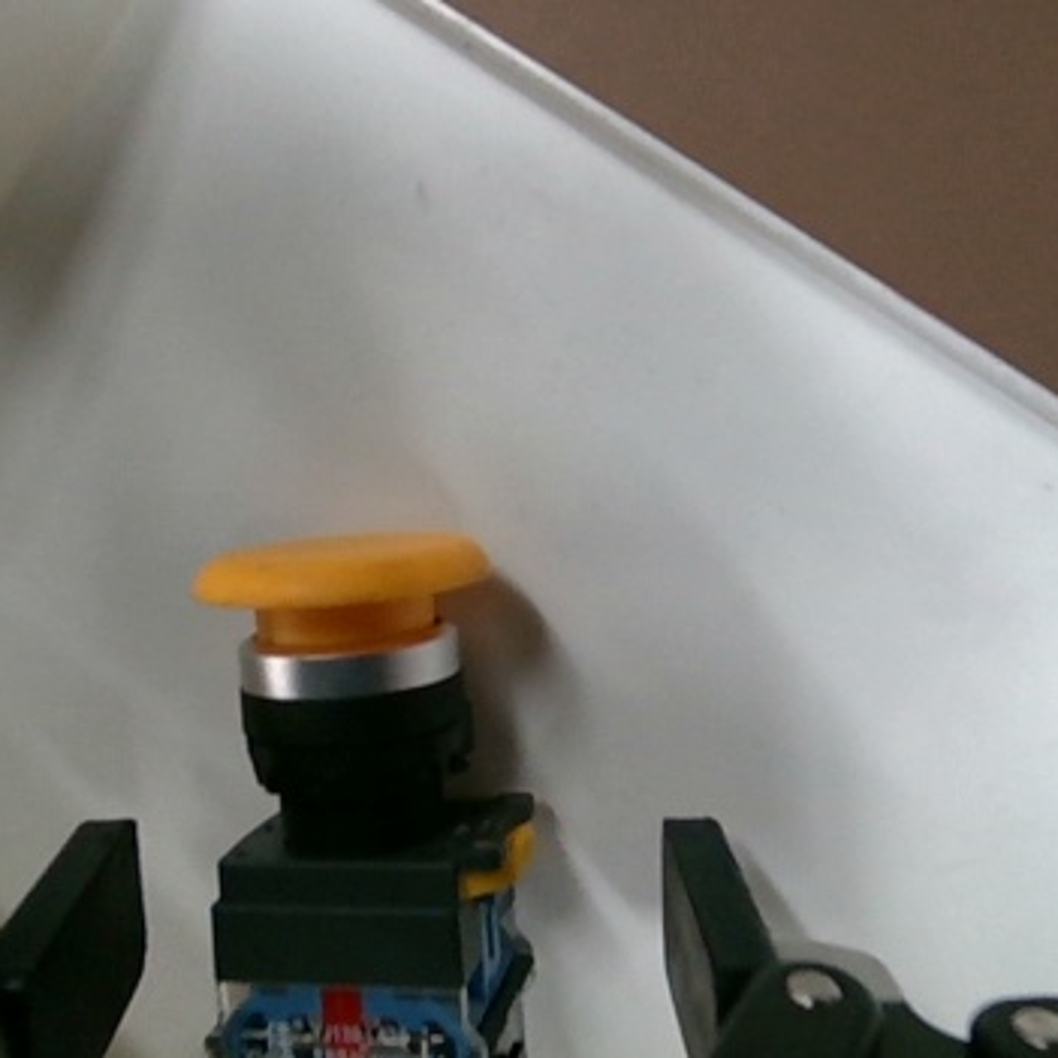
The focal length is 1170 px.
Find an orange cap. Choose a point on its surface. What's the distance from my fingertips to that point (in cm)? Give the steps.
Where the fingertips would meet: pixel (401, 863), depth ≈ 16.4 cm
Orange cap: pixel (345, 592), depth ≈ 14.8 cm
Forward = object depth − fingertip depth = 14.8 − 16.4 = -1.6 cm
Right of the fingertips ≈ -0.6 cm
Down from the fingertips ≈ -4.0 cm
Distance = √(forward² + right² + down²) = √((-1.6)² + (-0.6)² + (-4.0)²) = 4.3 cm
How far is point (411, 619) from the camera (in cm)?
15.4
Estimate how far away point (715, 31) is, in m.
0.38
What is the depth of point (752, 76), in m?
0.37
